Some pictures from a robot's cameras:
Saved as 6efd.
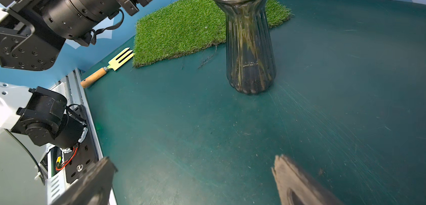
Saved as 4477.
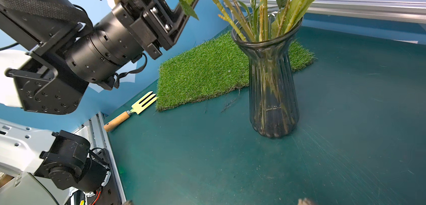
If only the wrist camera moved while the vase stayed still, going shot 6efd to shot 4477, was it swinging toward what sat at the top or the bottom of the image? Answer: the top
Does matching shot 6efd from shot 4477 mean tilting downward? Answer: yes
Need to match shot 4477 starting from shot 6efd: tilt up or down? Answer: up
